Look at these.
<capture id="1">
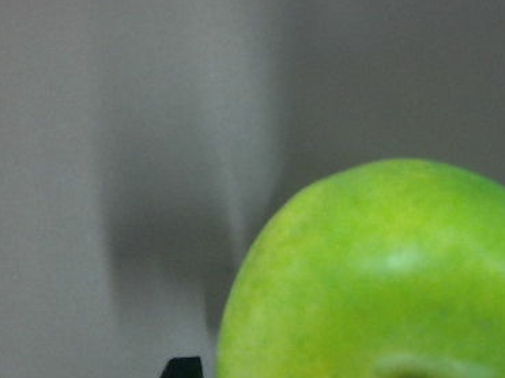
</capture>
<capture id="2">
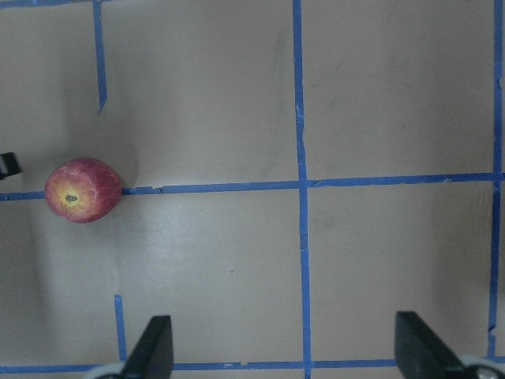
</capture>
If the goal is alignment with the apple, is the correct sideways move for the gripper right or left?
left
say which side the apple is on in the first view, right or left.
right
